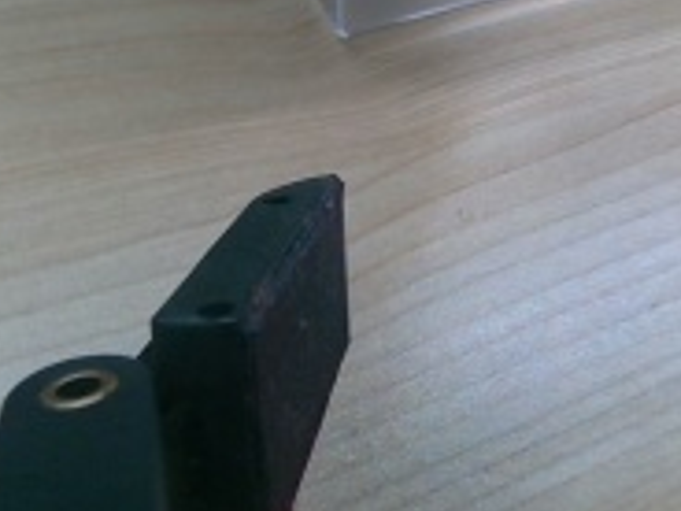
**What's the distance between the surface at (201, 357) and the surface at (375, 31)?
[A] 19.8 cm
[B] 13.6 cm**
A

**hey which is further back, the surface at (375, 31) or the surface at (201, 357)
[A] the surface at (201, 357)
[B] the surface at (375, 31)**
B

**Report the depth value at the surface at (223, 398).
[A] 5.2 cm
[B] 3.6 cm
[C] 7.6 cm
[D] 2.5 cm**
C

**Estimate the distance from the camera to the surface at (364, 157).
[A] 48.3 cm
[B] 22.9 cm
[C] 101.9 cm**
B

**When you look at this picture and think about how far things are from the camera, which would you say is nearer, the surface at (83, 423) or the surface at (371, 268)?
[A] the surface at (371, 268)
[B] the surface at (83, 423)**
B

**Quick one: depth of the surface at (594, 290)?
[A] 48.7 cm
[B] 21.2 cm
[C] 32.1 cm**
B

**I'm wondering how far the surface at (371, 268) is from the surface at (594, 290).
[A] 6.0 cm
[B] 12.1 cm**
A

